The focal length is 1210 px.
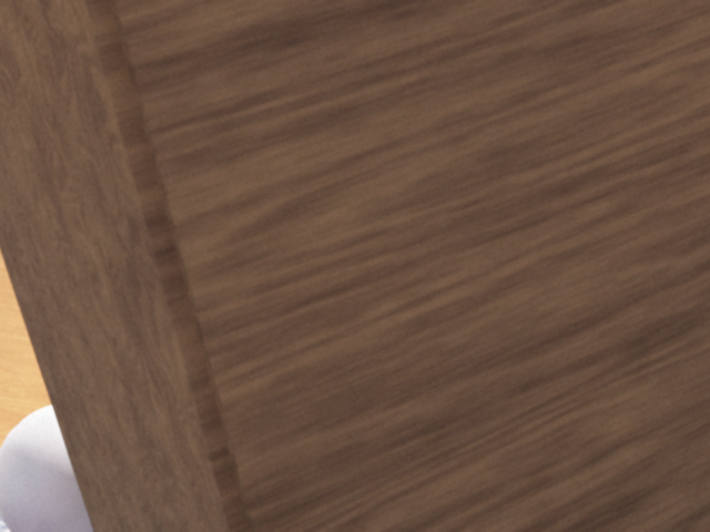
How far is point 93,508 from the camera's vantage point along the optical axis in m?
0.476

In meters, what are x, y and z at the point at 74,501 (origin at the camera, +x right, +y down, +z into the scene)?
(-0.128, 0.107, 0.548)

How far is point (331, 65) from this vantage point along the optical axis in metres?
0.226

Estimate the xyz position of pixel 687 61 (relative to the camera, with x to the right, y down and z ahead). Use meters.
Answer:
(0.073, -0.045, 0.267)

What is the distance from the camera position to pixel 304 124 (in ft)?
0.746

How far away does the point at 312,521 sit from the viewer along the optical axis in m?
0.257

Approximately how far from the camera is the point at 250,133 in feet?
0.731

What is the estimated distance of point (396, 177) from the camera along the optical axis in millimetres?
241

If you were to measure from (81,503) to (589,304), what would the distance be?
34.1 centimetres

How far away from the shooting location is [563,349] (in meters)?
0.275

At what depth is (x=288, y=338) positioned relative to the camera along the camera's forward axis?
240 millimetres

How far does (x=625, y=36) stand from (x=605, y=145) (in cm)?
2.4

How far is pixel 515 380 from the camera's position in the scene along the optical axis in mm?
272

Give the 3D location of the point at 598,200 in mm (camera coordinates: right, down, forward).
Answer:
(53, -15, 267)
